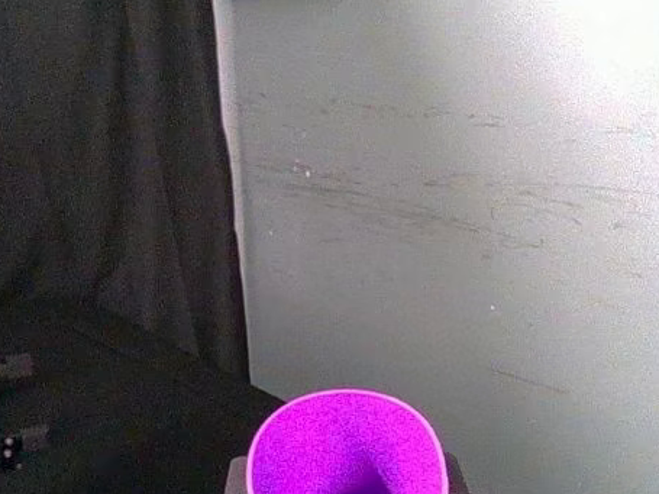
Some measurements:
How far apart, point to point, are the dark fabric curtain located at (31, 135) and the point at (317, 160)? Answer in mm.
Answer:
421
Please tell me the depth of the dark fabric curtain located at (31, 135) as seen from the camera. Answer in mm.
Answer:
809
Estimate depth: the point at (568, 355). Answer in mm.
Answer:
706
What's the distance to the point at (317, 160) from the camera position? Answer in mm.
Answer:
880
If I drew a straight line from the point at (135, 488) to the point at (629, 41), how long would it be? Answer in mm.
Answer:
642
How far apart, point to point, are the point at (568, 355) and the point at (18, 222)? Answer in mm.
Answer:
786
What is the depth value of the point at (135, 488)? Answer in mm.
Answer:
491
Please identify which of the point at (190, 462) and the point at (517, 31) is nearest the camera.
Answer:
point at (190, 462)
